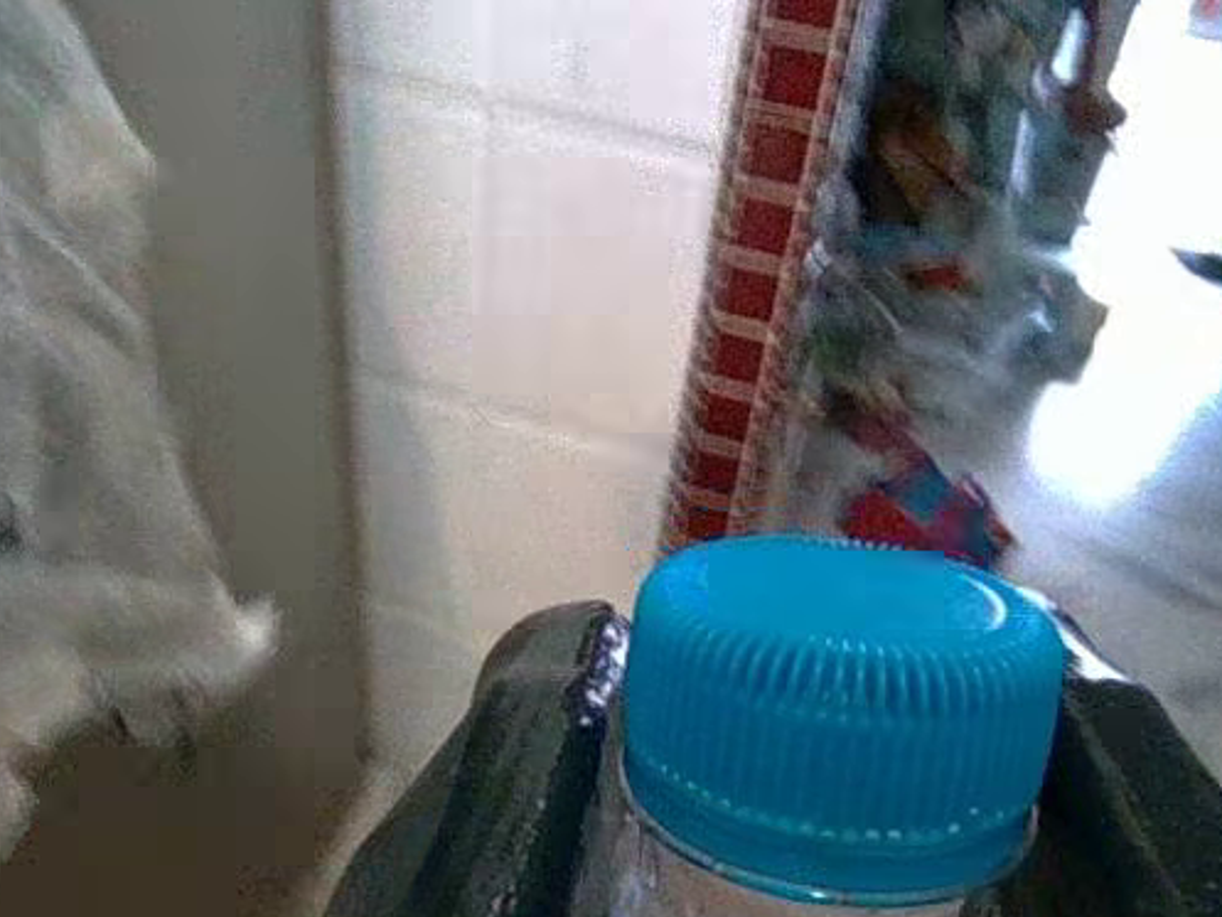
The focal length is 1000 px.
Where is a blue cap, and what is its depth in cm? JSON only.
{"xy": [842, 706], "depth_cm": 6.1}
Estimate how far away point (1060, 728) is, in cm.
7.1
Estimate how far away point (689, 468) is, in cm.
77.0
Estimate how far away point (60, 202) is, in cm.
41.6
